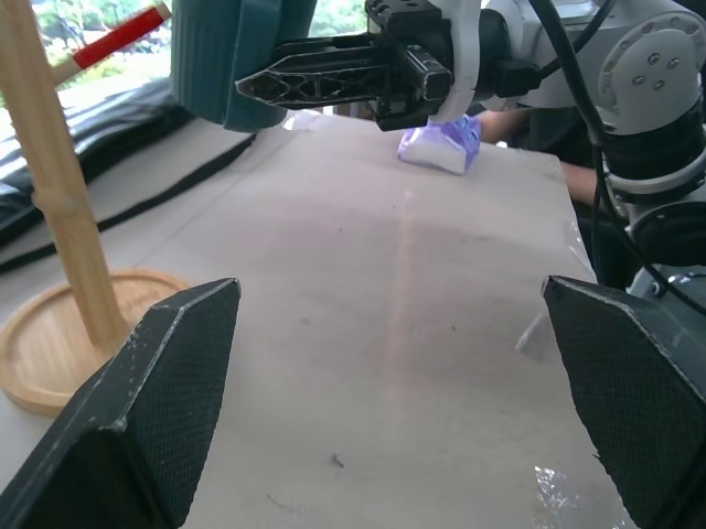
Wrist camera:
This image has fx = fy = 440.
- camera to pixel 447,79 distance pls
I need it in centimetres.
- 19.2 cm
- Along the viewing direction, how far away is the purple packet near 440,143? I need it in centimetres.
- 54.0 cm
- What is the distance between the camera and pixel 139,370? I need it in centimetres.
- 6.2 cm
